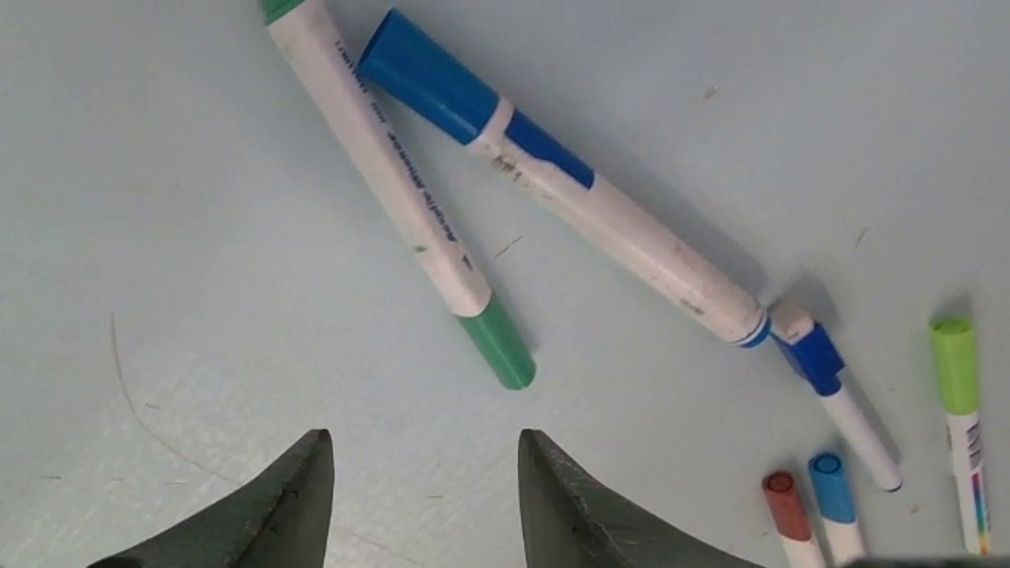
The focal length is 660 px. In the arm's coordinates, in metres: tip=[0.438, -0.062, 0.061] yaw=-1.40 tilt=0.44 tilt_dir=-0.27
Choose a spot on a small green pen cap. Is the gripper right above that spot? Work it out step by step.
Small green pen cap: pixel (951, 332)
Spot straight below the gripper: (392, 348)
Error right in the picture ≈ 0.192 m
Error up in the picture ≈ -0.008 m (measured in the arm's xy plane; from this camera angle, the point appears above the landing spot)
Picture right, in the arm's axes = (cos(yaw), sin(yaw)) = (cos(-1.40), sin(-1.40)) = (0.170, -0.985)
Picture up, in the arm's axes = (-sin(yaw), cos(yaw)) = (0.985, 0.170)
Move = error right * picture right + error up * picture up = 0.192 * (0.170, -0.985) + (-0.008) * (0.985, 0.170) = (0.025, -0.190) m
New position = tip + move = (0.438, -0.062) + (0.025, -0.190) = (0.463, -0.252) m
Distance to move = sqrt(0.025^2 + (-0.190)^2) = 0.192 m
Lined up (within 0.02 m)? 0.192 >= 0.02, so no
